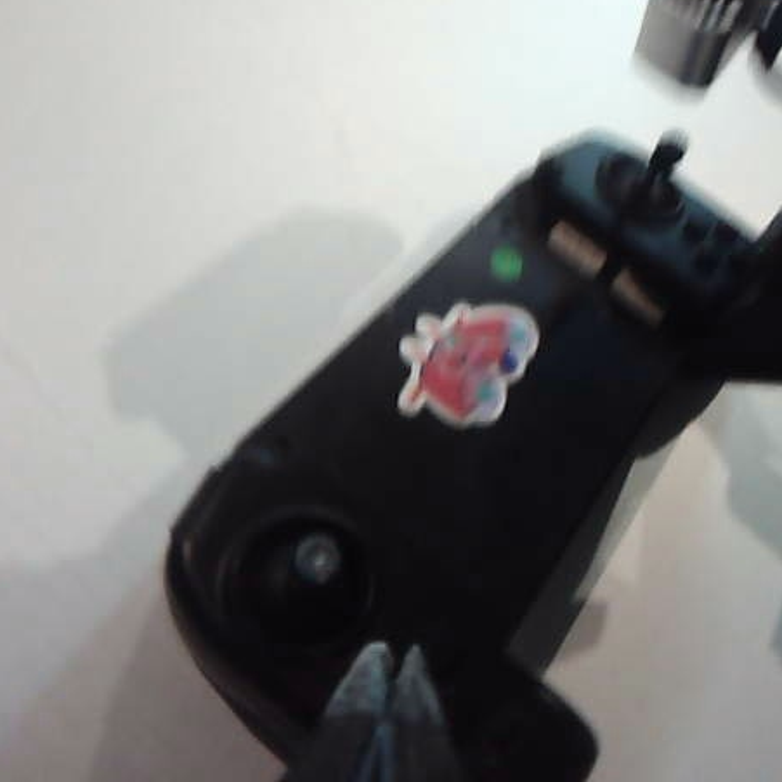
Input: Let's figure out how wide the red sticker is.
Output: Approximately 3.5cm
